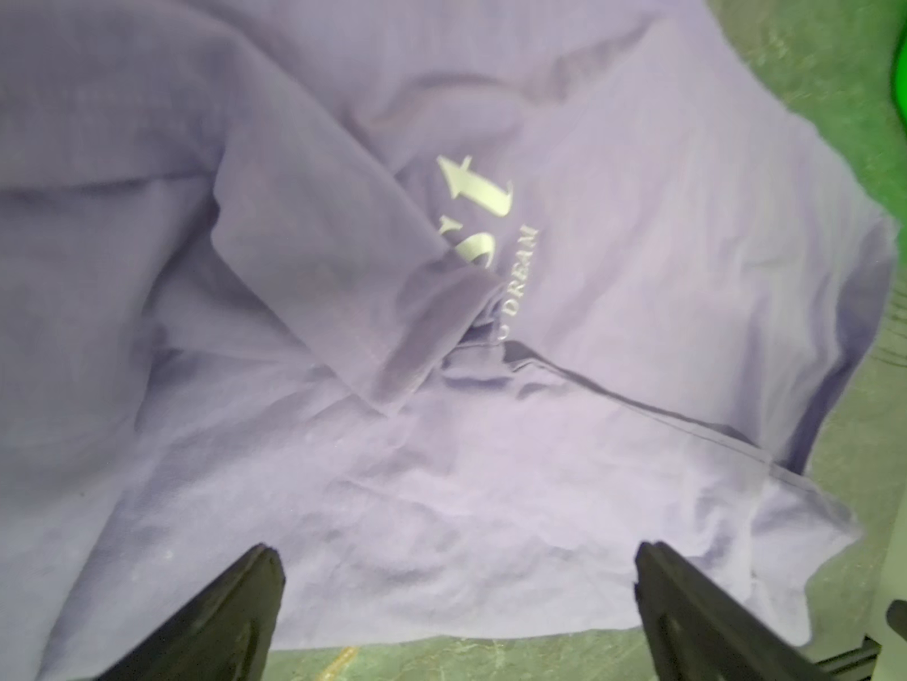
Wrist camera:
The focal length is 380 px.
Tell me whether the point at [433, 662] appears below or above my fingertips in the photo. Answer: below
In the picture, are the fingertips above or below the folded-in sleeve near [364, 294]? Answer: below
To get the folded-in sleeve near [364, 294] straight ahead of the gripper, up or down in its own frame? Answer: up
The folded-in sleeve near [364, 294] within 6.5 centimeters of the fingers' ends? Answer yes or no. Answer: no
